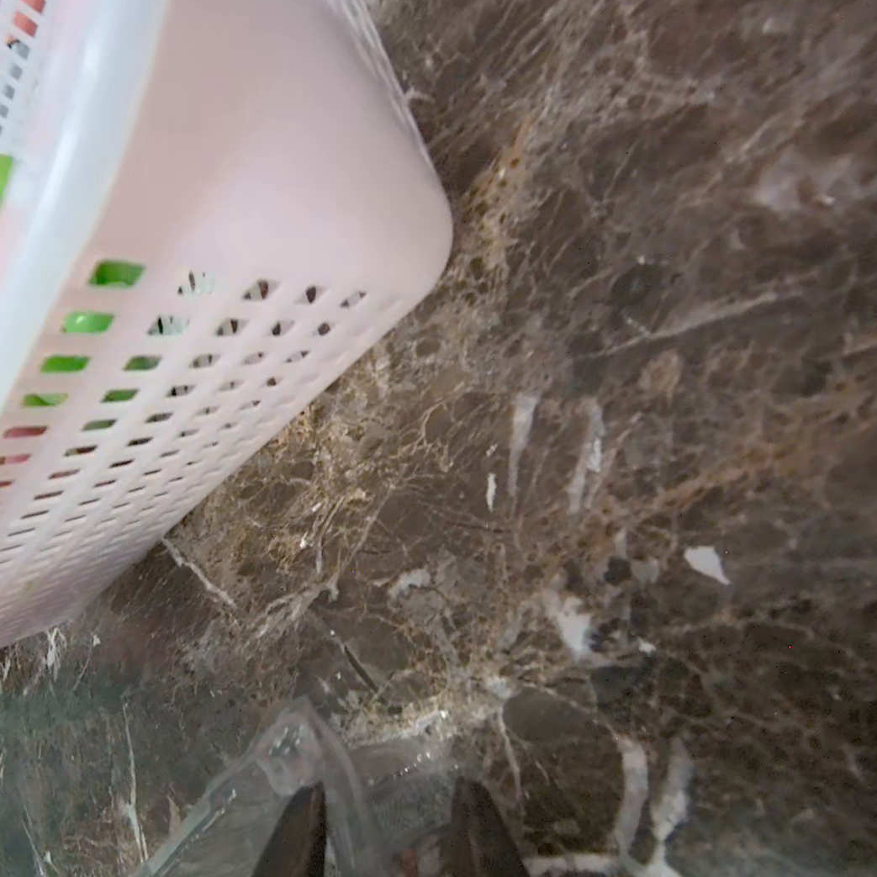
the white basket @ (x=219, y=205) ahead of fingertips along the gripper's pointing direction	2.6 centimeters.
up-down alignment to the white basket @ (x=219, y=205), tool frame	8.5 centimeters up.
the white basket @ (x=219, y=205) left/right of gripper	Left.
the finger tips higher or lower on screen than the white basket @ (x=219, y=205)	Lower.
